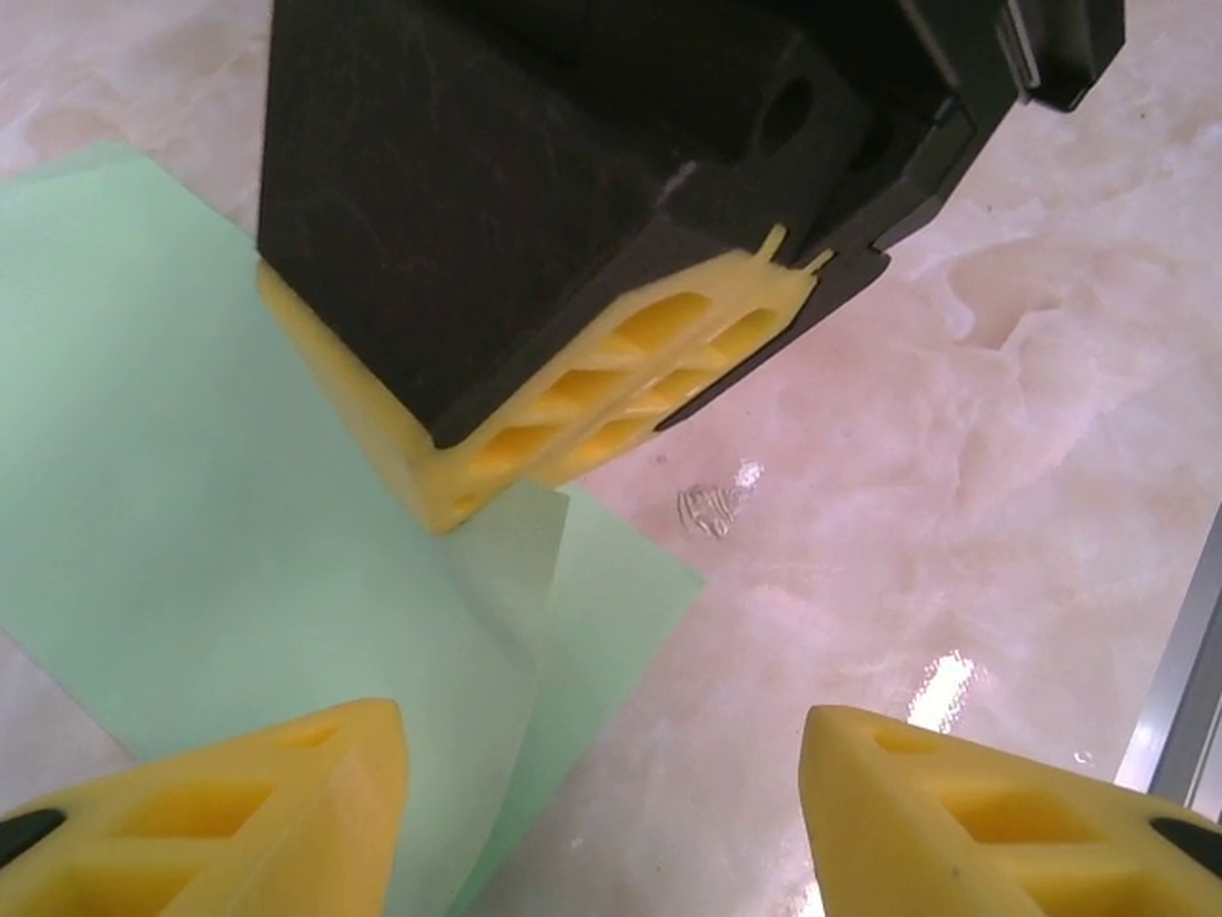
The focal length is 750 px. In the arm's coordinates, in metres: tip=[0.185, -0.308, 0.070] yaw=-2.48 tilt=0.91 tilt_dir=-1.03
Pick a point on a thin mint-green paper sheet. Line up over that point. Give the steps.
Thin mint-green paper sheet: pixel (214, 574)
Going straight down, the gripper lands at: (555, 770)
Gap right in the image: about -0.073 m
Gap up in the image: about 0.037 m
Image right, in the arm's axes = (cos(yaw), sin(yaw)) = (cos(-2.48), sin(-2.48)) = (-0.789, -0.614)
Image up, in the arm's axes = (-sin(yaw), cos(yaw)) = (0.614, -0.789)
Move = gap right * image right + gap up * image up = -0.073 * (-0.789, -0.614) + 0.037 * (0.614, -0.789) = (0.080, 0.016) m
Target = tip + move = (0.185, -0.308) + (0.080, 0.016) = (0.265, -0.292) m
Length of the move = sqrt(0.080^2 + 0.016^2) = 0.082 m
Lined up before moving (within 0.02 m)? 0.082 >= 0.02, so no
